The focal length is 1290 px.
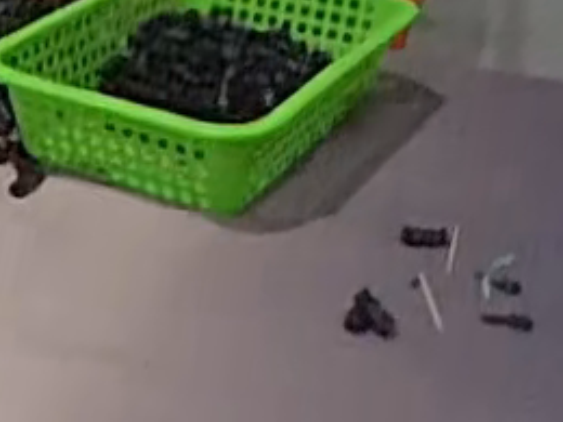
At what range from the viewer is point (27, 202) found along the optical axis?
32.76 inches

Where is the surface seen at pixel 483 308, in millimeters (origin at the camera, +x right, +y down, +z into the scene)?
(121, 59, 792)

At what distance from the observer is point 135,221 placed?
80.8cm

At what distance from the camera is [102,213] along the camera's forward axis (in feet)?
2.669

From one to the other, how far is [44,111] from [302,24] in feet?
0.909

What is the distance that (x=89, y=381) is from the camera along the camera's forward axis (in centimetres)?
69.0

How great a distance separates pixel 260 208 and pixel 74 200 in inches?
4.78

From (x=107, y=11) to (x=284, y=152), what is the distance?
7.12 inches

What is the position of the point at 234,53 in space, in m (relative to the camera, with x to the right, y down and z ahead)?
(-0.035, -0.118, 0.973)

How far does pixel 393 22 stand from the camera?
971 millimetres

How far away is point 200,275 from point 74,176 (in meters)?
0.124

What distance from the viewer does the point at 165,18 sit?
0.991 m

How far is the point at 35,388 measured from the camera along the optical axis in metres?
0.676

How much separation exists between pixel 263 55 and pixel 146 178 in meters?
0.179

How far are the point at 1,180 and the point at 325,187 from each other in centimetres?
22.1

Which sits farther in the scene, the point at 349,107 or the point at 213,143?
the point at 349,107

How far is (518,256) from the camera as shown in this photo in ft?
2.716

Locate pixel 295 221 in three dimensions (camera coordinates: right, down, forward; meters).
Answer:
(0.009, 0.007, 0.835)

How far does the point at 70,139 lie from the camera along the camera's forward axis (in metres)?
0.853
